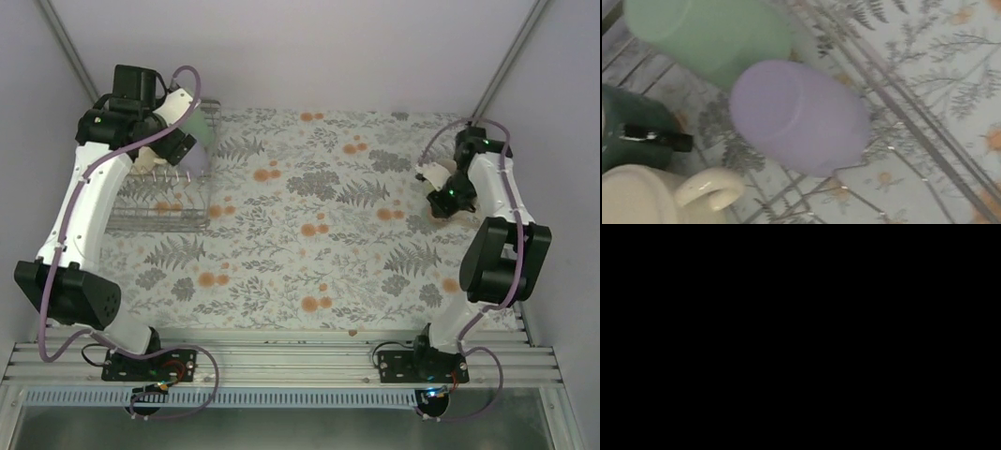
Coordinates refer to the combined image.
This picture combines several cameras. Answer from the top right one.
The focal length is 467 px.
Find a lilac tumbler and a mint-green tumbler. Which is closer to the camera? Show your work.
Lilac tumbler: pixel (800, 115), depth ≈ 28.2 cm
Mint-green tumbler: pixel (703, 24), depth ≈ 31.7 cm
Depths: 28.2 < 31.7
Answer: lilac tumbler
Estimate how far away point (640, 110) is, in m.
0.413
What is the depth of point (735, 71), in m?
0.374
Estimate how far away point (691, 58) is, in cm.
34.3
